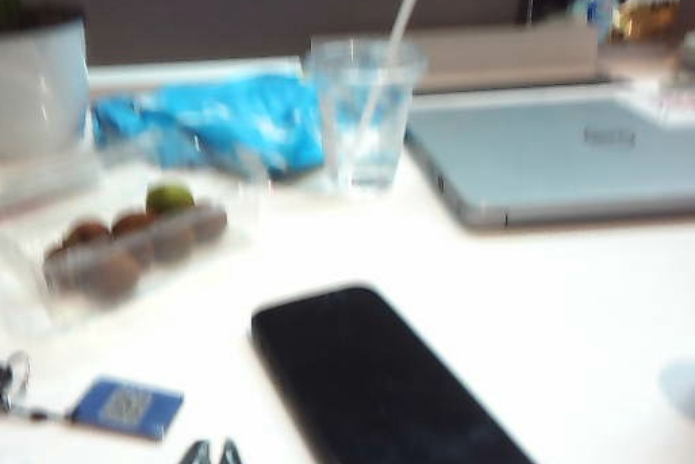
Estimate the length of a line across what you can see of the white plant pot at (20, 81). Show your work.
Physical size ~ 11.9 cm
Edges: (9, 31), (24, 156)
Apparent size = sqrt((24 - 9)**2 + (156 - 31)**2) = 126 px
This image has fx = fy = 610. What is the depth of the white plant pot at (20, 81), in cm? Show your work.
Distance from the camera = focal length * physical size / apparent size = 610 * 11.9 / 126 = 57.6 cm
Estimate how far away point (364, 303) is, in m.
0.360
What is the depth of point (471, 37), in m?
0.773
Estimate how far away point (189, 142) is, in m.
0.561
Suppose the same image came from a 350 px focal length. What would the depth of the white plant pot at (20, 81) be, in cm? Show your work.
Distance from the camera = focal length * physical size / apparent size = 350 * 11.9 / 126 = 33.1 cm
